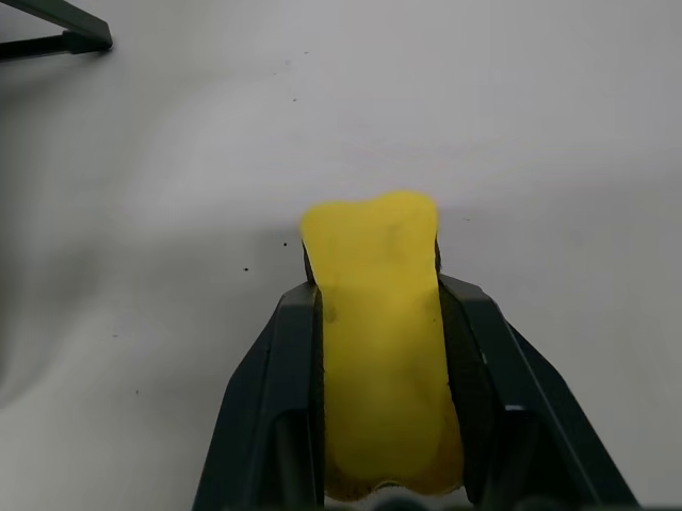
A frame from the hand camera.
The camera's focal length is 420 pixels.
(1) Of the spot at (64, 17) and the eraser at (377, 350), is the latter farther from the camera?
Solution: No
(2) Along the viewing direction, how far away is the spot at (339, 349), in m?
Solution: 0.086 meters
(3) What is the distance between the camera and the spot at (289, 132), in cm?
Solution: 15.3 centimeters
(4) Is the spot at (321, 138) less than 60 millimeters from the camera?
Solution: No
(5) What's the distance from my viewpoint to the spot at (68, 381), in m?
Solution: 0.114 meters
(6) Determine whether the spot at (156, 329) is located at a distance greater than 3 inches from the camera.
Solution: Yes
